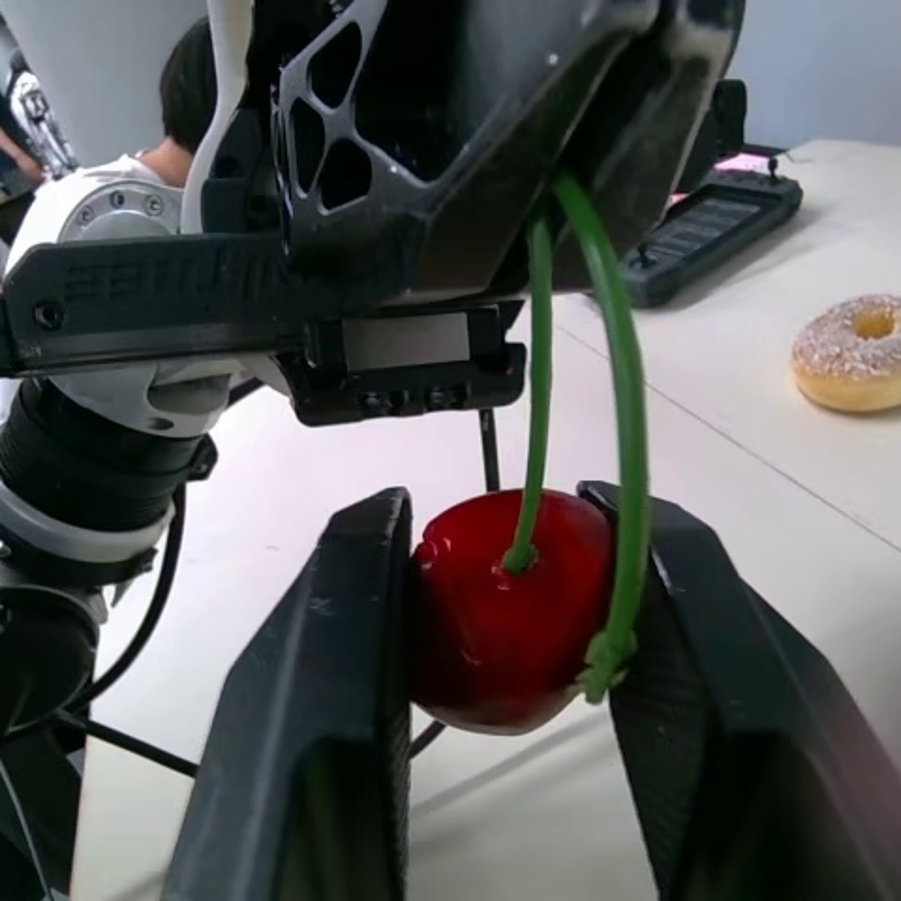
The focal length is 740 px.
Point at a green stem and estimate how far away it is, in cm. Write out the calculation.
Position in the image: (519, 558)
Opposite edges: (520, 574), (546, 225)
Size in pixels = √((546 − 520)² + (574 − 225)²) = 350 px
Physical size ≈ 3.4 cm
Distance from the camera = focal length × physical size / size in pixels = 740 × 3.4 / 350 = 7.2 cm
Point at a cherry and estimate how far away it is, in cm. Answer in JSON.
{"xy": [502, 639], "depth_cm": 7.2}
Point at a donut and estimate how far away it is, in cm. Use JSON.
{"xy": [873, 351], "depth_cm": 38.8}
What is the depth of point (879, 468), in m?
0.361
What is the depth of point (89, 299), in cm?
9.6
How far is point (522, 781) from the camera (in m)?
0.288
